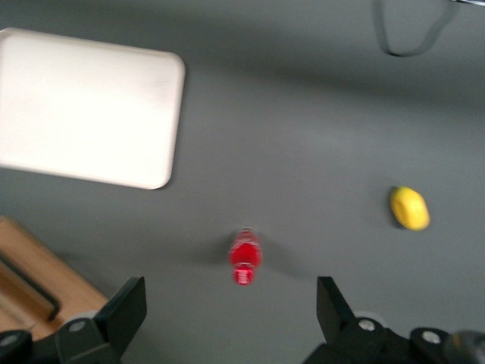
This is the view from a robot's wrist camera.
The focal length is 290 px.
How far away along the pointing direction is the red bottle near x=245, y=256 from the gripper fingertips in cm? Return JSON.
Answer: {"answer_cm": 29.8}
